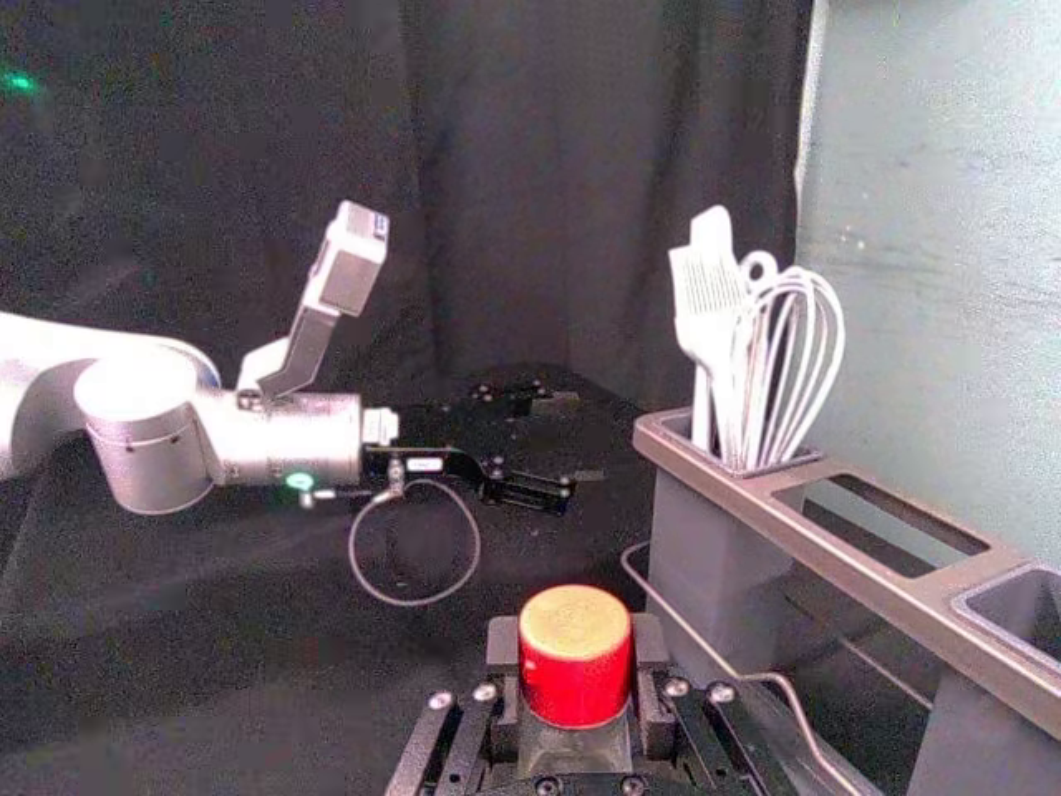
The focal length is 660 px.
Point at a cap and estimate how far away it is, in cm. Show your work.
Pixel: (576, 647)
Edges: (575, 586), (575, 727)
Size in pixels = 727 - 586 = 141 px
True size ~ 3.0 cm
Depth = focal length * true size / size in pixels = 660 * 3.0 / 141 = 14.0 cm
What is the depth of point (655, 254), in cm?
89.3
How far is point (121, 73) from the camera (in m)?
0.632
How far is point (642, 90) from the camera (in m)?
0.801
